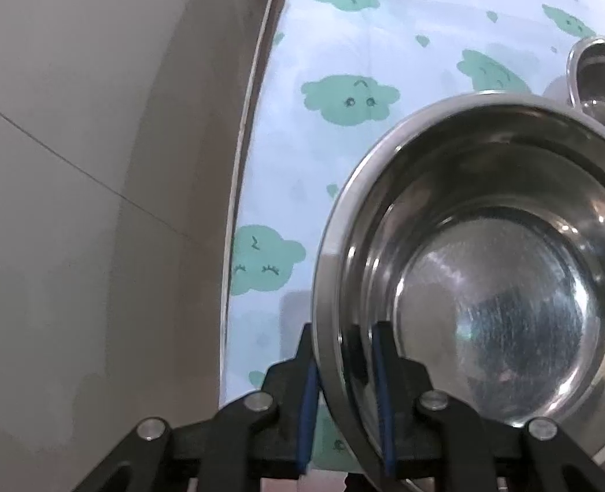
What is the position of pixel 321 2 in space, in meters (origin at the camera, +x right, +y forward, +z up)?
(0.009, 0.251, 0.209)

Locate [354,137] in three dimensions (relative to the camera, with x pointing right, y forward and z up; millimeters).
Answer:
(33, 223, 71)

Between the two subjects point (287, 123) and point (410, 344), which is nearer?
point (410, 344)

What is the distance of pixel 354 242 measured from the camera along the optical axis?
114mm

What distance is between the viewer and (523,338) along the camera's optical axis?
144 millimetres

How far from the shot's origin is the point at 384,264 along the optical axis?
143mm

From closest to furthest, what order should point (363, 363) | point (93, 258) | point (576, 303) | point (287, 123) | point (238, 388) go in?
point (363, 363)
point (576, 303)
point (238, 388)
point (287, 123)
point (93, 258)

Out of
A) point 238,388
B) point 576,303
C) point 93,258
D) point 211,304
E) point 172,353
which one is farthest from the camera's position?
point 211,304

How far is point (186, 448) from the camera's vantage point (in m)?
0.071

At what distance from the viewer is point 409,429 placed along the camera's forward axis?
0.070 metres

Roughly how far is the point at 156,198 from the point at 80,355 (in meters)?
0.284

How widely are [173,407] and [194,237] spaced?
34.1cm

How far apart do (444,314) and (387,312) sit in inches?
1.15

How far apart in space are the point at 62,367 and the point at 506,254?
43.8cm

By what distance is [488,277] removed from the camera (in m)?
0.152

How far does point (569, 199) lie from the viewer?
0.454 feet

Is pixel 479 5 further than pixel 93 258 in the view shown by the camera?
No

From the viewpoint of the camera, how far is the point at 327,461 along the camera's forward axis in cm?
18.2

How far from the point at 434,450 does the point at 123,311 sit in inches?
19.42

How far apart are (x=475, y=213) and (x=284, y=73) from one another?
0.559ft

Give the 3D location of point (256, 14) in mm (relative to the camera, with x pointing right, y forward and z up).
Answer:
(-171, 951, 736)

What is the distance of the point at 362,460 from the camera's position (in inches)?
3.74

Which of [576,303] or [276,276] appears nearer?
[576,303]
